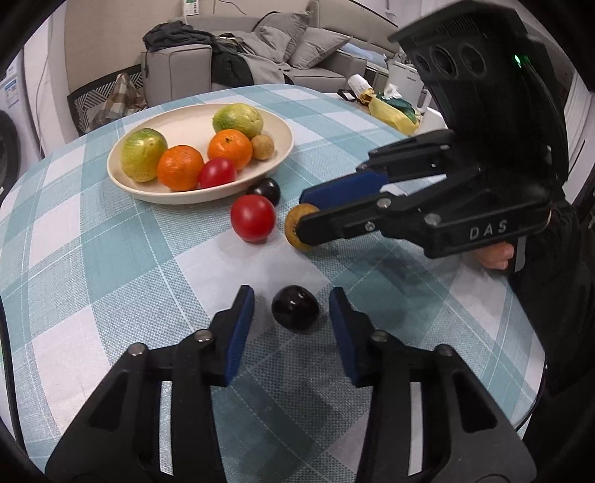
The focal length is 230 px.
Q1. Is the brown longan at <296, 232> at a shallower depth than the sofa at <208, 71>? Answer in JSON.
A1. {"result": true}

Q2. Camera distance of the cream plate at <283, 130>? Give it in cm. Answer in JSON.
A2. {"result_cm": 23.6}

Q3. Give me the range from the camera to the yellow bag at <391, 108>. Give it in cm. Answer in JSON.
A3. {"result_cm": 55.7}

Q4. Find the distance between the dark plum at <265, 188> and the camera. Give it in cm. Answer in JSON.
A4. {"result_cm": 16.7}

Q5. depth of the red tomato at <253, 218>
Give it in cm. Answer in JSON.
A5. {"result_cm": 14.3}

